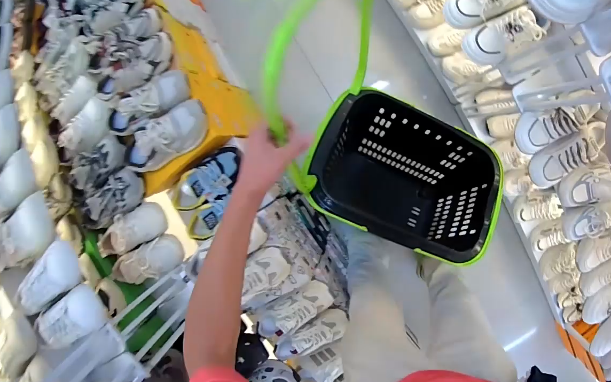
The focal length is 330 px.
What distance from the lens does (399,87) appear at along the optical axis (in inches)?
49.25

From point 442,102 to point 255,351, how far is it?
1080 millimetres

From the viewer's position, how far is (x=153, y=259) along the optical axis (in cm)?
75.1

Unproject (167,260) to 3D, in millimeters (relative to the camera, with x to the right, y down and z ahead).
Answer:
(-358, 174, 772)

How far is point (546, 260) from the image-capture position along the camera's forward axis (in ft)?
3.407

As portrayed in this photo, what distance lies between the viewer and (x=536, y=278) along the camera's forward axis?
113.7 cm

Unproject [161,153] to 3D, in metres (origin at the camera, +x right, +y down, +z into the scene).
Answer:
(-0.340, -0.081, 0.706)

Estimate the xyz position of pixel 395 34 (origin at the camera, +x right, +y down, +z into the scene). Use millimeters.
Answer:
(326, -613, 1142)

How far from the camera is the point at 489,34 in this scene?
0.556 m

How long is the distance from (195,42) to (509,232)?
1.365m

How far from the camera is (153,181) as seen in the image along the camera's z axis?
81.8 centimetres

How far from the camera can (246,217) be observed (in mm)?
412

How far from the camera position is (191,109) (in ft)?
2.269

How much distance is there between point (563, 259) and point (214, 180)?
4.177ft

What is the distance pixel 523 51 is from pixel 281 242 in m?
0.723

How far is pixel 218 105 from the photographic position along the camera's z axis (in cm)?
87.4
